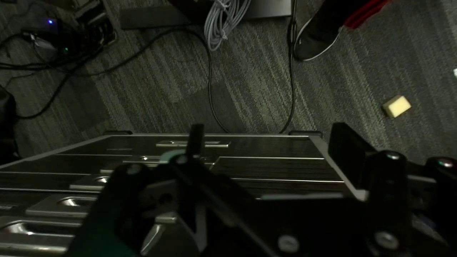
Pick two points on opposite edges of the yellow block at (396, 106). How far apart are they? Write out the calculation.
Actual size ≈ 6.0 cm
Edges: (391, 98), (401, 113)
Size in the image = sqrt((401 - 391)^2 + (113 - 98)^2) = 18 px
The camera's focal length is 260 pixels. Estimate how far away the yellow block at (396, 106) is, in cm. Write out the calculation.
Distance = focal length * actual size / size in the image = 260 * 6.0 / 18 = 86.7 cm
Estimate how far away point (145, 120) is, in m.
1.089
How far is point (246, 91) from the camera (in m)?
1.000
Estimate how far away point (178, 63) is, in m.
1.028
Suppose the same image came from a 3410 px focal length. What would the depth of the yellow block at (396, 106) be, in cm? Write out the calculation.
Distance = focal length * actual size / size in the image = 3410 * 6.0 / 18 = 1136.7 cm
